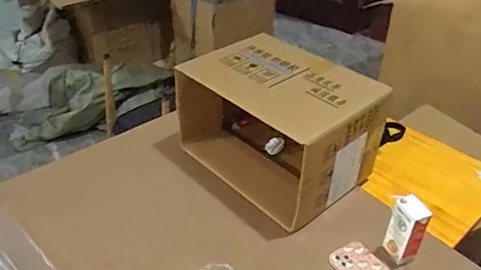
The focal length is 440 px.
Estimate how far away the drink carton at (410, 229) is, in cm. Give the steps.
Endpoints: (414, 194), (397, 265)
True size ≈ 13.9 cm
Size in the image = √((414 - 397)² + (265 - 194)²) = 73 px
Distance = focal length × true size / size in the image = 440 × 13.9 / 73 = 83.8 cm
